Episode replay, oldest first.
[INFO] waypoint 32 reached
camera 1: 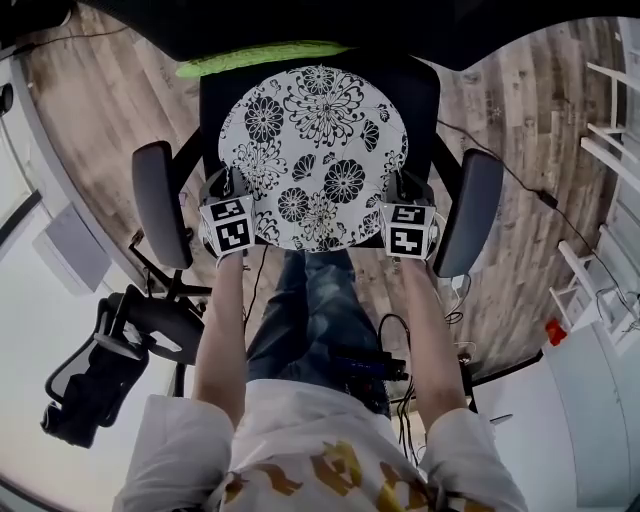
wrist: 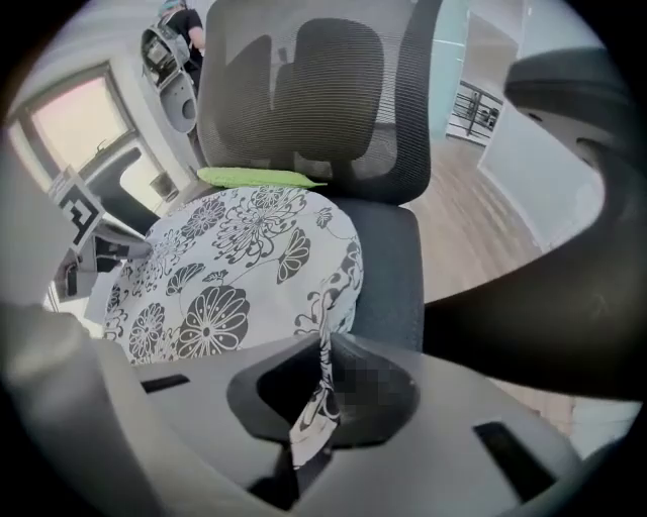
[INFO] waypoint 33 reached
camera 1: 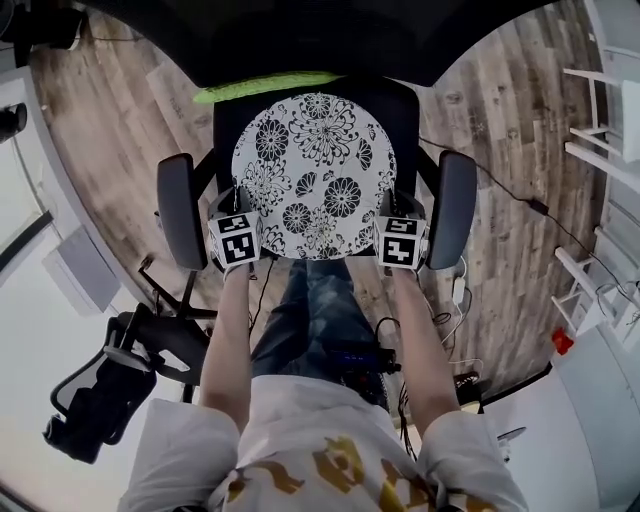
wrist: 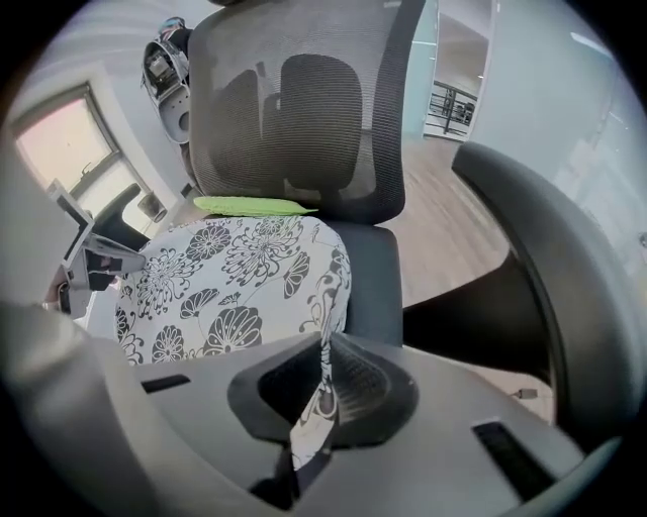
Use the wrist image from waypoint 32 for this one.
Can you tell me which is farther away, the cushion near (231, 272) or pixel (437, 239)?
pixel (437, 239)
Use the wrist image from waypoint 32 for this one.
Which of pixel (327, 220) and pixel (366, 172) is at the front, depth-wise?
pixel (327, 220)
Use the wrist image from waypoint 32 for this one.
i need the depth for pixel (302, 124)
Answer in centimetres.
19.4 cm
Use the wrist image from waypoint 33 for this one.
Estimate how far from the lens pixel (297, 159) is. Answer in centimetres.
24.0 cm
